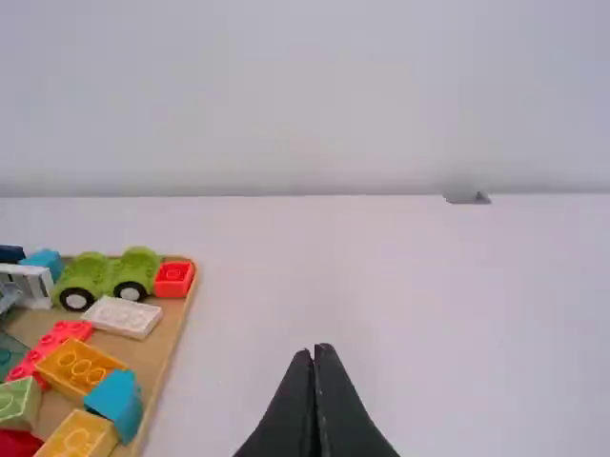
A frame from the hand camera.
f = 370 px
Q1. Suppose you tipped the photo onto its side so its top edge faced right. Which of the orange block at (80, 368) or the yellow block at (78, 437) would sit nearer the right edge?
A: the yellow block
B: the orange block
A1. B

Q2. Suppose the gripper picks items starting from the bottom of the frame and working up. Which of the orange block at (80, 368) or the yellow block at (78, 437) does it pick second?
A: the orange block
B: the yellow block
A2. A

